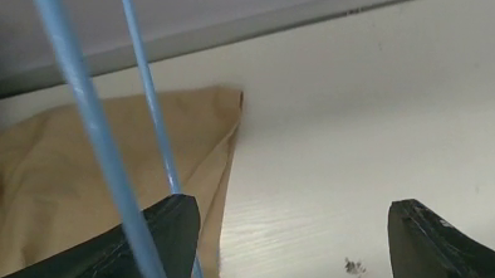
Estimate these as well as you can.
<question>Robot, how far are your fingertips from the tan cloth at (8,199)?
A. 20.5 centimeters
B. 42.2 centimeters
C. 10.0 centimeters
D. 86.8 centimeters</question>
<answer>B</answer>
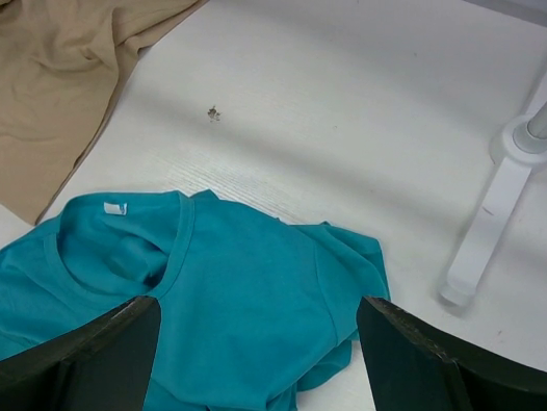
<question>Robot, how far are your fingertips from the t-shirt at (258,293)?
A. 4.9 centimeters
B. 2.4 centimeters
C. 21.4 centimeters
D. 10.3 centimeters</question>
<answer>C</answer>
